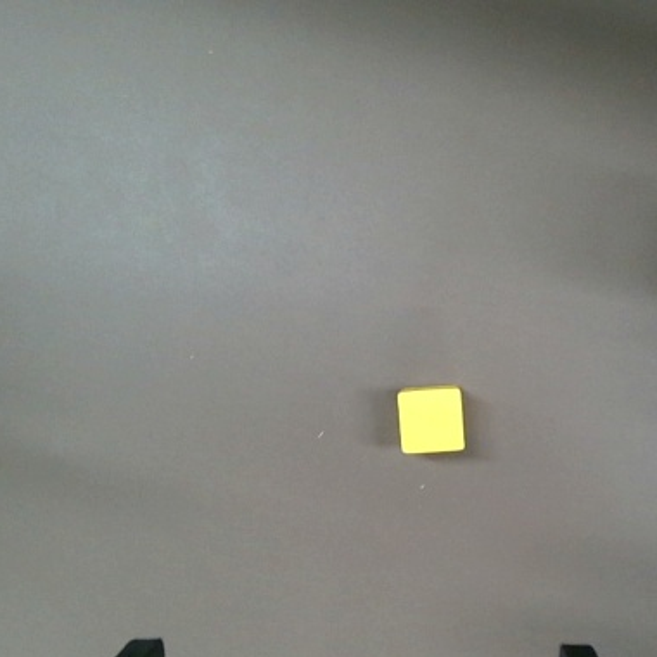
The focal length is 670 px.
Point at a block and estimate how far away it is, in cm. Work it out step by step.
Pixel: (429, 420)
Edge pixels: (429, 385), (434, 454)
Size in pixels = √((434 - 429)² + (454 - 385)²) = 69 px
True size ≈ 5.5 cm
Depth = focal length × true size / size in pixels = 670 × 5.5 / 69 = 53.4 cm
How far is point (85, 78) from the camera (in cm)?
55.7
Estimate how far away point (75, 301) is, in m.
0.577
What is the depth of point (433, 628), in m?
0.592
